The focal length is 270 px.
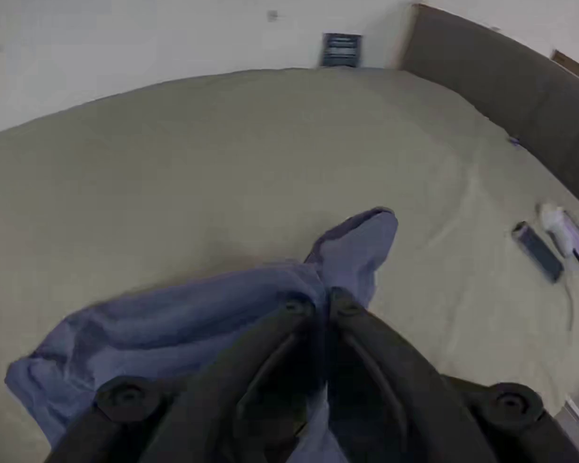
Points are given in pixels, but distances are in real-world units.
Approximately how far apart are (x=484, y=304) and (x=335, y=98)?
623 millimetres

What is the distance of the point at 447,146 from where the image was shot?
54.5 centimetres

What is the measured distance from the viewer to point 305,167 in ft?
1.556

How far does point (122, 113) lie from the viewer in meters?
0.569

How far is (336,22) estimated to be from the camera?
774 millimetres

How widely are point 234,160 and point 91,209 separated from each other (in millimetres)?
270

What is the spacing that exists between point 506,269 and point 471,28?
0.802m

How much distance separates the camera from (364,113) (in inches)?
24.41

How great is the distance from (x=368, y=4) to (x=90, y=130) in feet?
3.424

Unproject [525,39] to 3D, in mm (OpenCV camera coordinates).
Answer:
(1773, -1375, 1083)

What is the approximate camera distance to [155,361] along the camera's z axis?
0.237 m

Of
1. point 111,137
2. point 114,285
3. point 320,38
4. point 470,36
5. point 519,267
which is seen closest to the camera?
point 114,285

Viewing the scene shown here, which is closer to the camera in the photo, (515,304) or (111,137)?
(515,304)

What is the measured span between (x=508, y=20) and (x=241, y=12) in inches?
67.75

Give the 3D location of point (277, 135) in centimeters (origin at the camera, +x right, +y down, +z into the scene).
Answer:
(-2.7, -19.7, 53.1)

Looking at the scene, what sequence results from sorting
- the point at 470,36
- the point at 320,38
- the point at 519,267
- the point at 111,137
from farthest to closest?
1. the point at 320,38
2. the point at 470,36
3. the point at 111,137
4. the point at 519,267

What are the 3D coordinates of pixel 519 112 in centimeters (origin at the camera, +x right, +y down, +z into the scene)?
(67.4, -32.1, 52.7)

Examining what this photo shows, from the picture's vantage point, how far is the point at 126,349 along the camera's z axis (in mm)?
246

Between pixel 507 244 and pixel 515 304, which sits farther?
pixel 507 244

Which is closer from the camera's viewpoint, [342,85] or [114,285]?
[114,285]

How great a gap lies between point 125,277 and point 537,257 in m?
0.690

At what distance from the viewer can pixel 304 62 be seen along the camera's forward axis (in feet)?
2.865

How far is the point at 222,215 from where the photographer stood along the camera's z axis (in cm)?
39.4
